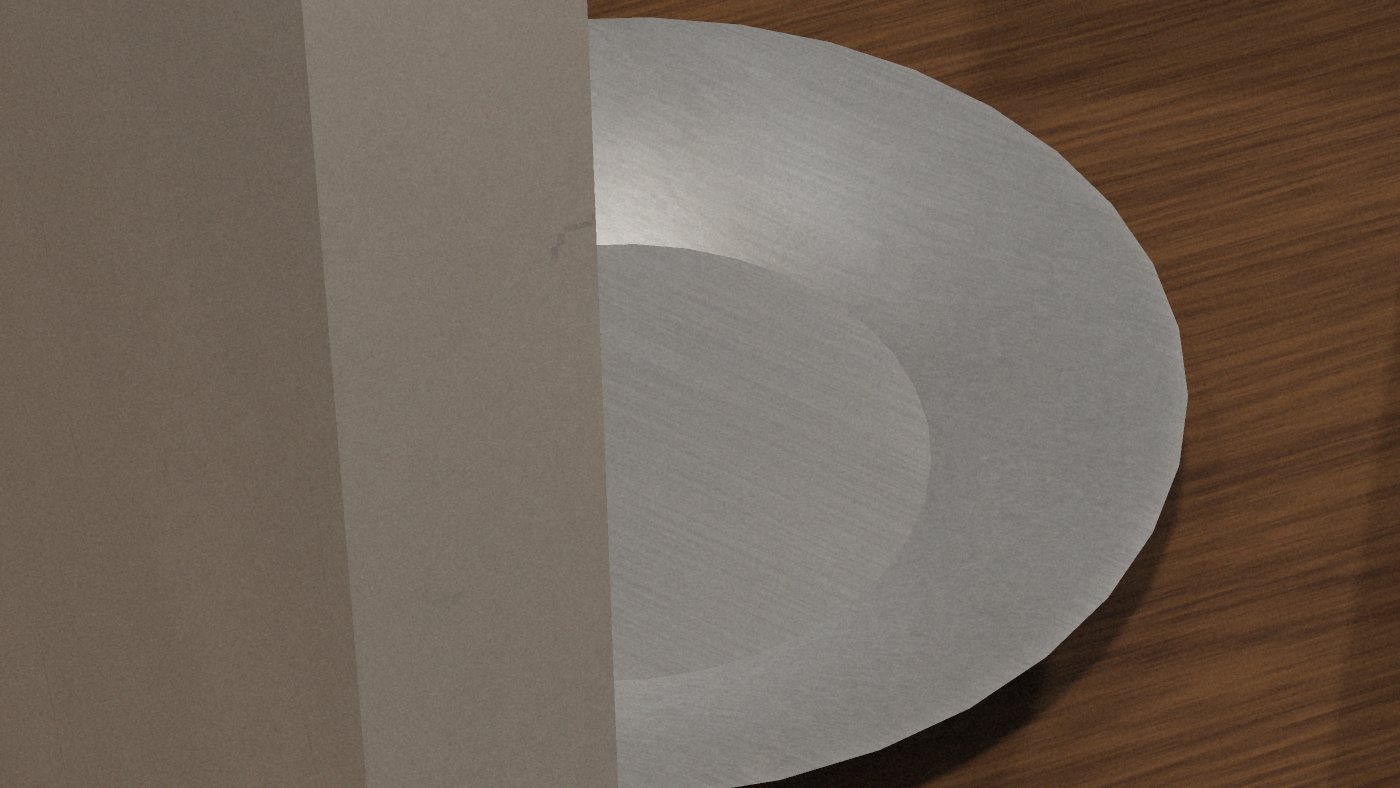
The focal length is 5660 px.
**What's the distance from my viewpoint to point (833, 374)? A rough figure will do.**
Approx. 74 cm

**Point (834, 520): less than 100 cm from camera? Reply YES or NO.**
YES

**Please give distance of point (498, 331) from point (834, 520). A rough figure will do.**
Approx. 32 cm

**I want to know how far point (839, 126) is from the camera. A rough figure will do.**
Approx. 76 cm

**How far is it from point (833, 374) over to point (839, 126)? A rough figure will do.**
Approx. 4 cm

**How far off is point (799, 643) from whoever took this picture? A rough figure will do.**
Approx. 70 cm

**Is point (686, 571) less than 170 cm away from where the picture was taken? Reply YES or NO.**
YES

